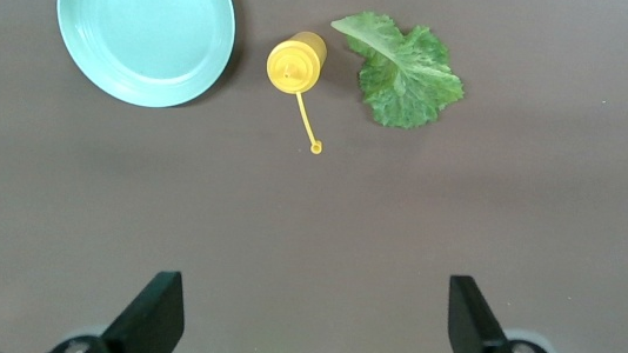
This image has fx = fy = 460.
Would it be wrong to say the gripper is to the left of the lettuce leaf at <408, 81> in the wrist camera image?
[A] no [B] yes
A
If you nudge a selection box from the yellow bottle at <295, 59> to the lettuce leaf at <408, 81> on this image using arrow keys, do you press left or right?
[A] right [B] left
A
